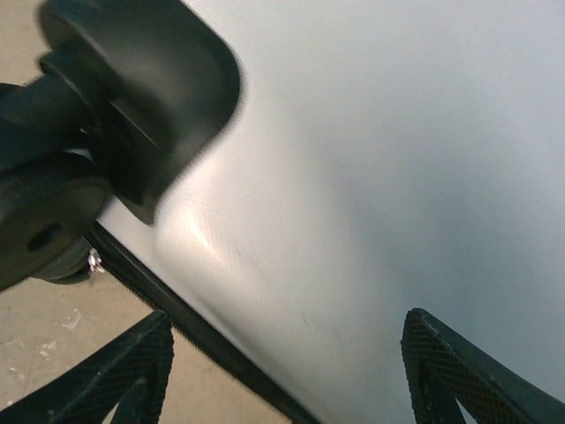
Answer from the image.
Q: Which is nearer to the camera, would you say: point (73, 335) or point (107, 350)?
A: point (107, 350)
Q: Find which of point (52, 280) and point (156, 336) lies farther from the camera.
A: point (52, 280)
Q: What's the spatial distance between point (170, 349) and point (52, 280)?
A: 20.0cm
